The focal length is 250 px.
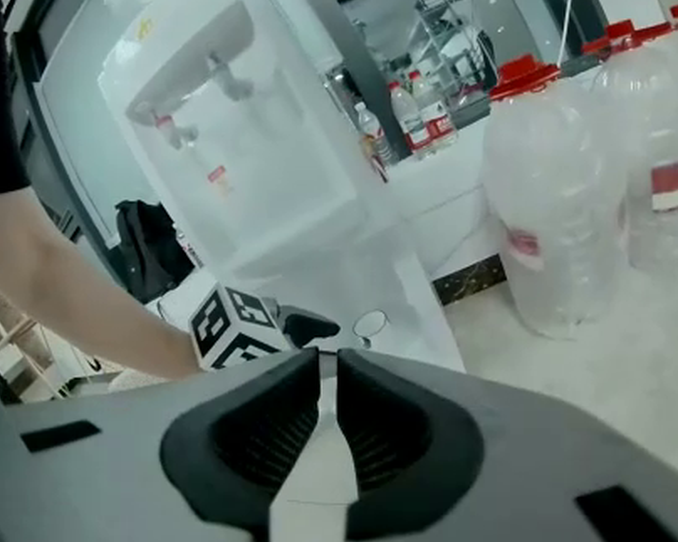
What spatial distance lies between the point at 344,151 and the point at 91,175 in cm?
172.8

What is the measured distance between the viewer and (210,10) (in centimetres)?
19.6

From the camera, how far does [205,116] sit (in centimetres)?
29.5

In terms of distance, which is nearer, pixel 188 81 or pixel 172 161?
pixel 188 81

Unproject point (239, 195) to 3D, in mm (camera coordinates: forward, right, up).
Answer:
(346, -147, 108)

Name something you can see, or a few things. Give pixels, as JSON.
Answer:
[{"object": "white water dispenser", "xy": [239, 128]}]

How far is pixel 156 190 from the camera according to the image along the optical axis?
0.336 meters

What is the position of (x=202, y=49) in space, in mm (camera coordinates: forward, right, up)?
(231, -182, 286)

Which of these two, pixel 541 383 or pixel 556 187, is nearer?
pixel 556 187

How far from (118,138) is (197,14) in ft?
4.159

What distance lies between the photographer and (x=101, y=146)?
971 millimetres

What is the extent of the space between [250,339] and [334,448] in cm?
46.1

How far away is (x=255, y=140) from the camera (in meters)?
0.307

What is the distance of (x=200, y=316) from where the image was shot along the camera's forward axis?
0.814 feet

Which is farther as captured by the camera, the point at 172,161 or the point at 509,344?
the point at 509,344

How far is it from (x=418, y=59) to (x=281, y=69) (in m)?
0.951

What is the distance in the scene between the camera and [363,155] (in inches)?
11.36

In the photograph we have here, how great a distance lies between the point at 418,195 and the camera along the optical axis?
636 mm
